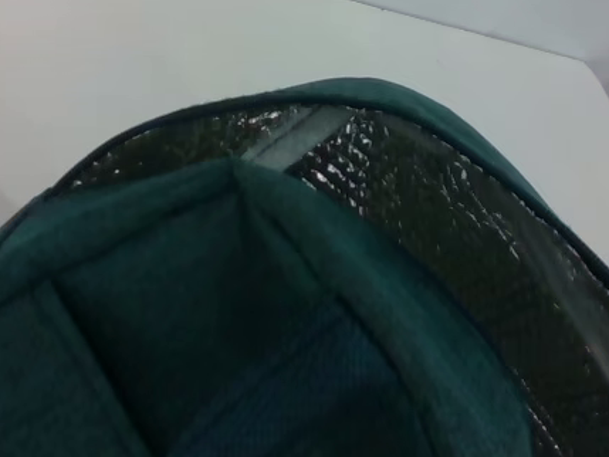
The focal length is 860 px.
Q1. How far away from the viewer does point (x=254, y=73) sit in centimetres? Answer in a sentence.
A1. The camera sees point (x=254, y=73) at a depth of 51.4 cm.

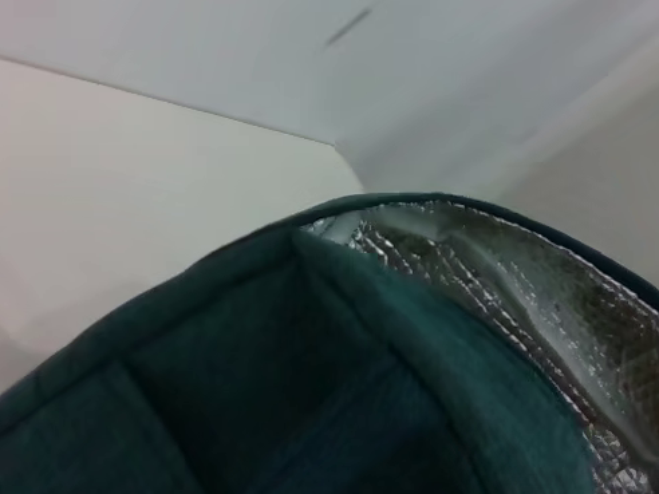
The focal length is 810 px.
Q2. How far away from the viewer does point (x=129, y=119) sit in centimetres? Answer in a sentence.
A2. The camera sees point (x=129, y=119) at a depth of 55.8 cm.

